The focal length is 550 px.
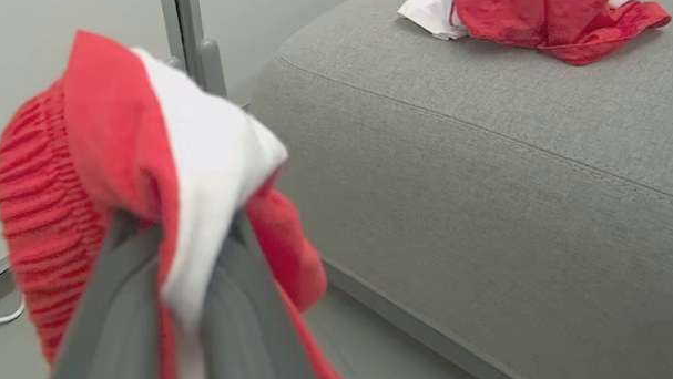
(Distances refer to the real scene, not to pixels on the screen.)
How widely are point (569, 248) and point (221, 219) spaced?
0.407 m

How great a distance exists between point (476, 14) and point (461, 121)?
99 mm

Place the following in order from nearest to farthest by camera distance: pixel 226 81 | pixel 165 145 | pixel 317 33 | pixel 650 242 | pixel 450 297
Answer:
1. pixel 165 145
2. pixel 650 242
3. pixel 450 297
4. pixel 317 33
5. pixel 226 81

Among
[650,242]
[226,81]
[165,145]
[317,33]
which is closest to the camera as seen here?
[165,145]

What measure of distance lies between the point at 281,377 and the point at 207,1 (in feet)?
2.742

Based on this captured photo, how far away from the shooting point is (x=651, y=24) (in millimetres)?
492

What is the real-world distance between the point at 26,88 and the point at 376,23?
435 millimetres

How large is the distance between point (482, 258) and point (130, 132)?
44.4 cm

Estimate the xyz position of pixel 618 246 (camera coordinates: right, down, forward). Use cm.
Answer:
(18.3, 3.6, 42.2)

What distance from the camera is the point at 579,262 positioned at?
0.440m

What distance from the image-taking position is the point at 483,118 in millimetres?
471

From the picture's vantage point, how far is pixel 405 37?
0.555 meters

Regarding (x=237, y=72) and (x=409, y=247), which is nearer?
(x=409, y=247)

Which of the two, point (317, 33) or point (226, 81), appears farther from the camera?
point (226, 81)

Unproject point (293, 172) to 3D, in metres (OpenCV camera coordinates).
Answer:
(-0.046, -0.018, 0.603)

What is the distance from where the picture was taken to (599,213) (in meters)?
0.426

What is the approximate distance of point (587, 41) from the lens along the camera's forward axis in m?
0.487

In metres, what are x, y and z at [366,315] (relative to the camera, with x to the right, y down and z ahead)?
(0.034, 0.158, 0.740)

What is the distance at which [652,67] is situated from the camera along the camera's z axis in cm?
47.5

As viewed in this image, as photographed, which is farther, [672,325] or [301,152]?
[301,152]

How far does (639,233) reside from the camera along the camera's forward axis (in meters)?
0.414

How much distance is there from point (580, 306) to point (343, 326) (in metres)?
0.331

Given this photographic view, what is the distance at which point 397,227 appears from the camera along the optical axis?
21.16 inches
